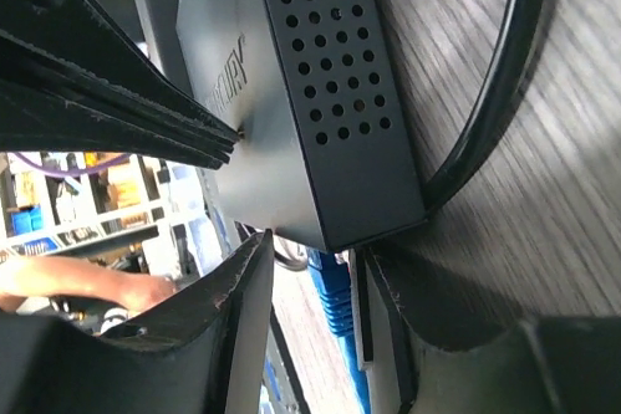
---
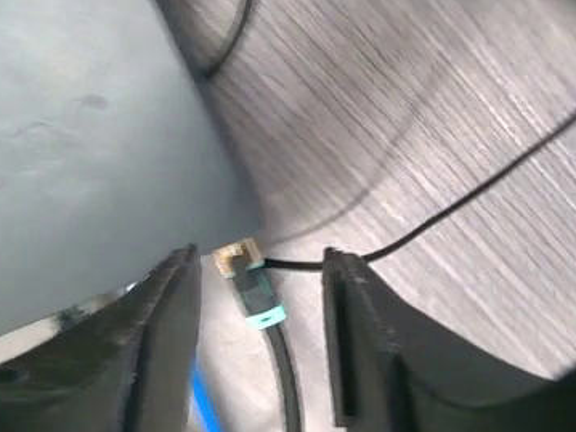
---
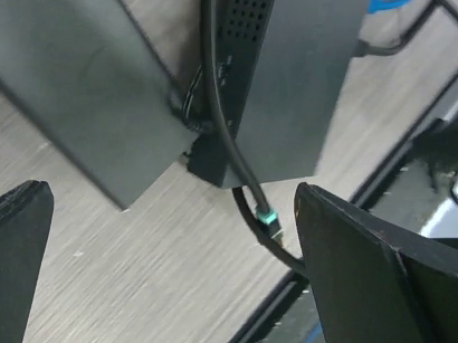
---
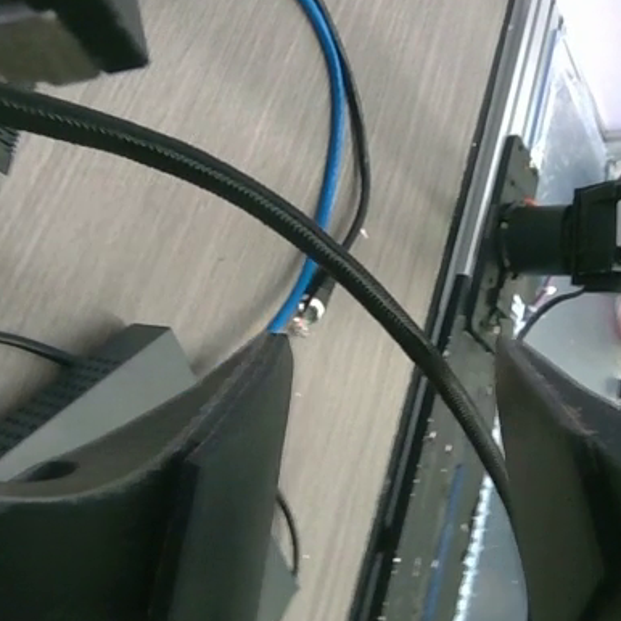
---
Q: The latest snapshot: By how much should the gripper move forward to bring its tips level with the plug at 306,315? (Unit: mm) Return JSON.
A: {"answer_mm": 121}
